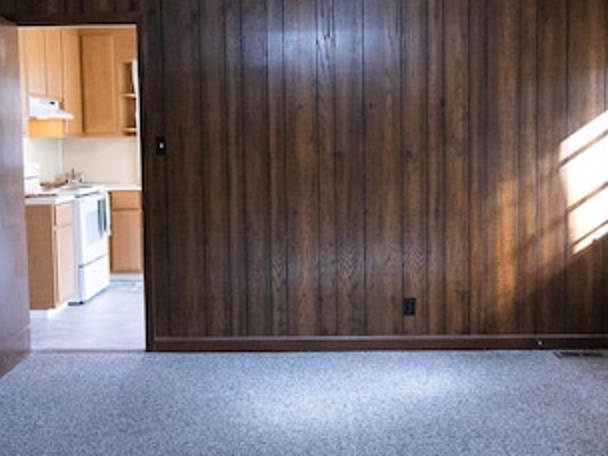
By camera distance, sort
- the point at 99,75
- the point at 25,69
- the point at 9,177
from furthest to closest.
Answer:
the point at 99,75, the point at 25,69, the point at 9,177

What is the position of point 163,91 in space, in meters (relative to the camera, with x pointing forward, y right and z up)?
(4.75, -0.89, 0.87)

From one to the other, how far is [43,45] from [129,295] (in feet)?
7.72

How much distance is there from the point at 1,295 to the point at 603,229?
3.68m

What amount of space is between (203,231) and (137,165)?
3313mm

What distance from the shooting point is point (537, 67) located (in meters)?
4.67

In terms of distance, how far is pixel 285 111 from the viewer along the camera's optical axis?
4746 mm

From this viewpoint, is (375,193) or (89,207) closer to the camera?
(375,193)

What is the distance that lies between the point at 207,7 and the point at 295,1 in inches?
21.7

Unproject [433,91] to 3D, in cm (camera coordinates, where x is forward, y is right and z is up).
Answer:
(470, 80, 85)

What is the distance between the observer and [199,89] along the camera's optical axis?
15.6ft

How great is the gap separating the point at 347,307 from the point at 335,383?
0.73 metres

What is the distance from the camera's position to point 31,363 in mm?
4717

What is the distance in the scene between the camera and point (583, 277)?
4.80 m

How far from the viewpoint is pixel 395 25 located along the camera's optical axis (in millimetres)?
4671

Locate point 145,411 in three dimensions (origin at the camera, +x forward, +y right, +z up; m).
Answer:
(3.83, -0.80, -0.92)

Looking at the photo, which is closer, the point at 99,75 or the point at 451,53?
the point at 451,53

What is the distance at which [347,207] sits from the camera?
15.8 ft

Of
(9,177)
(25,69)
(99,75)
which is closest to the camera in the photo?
(9,177)

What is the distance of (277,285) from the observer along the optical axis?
15.9 ft

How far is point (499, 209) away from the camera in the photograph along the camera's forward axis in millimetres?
4765

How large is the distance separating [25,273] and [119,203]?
2.70 m

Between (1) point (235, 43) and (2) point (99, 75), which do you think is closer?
(1) point (235, 43)
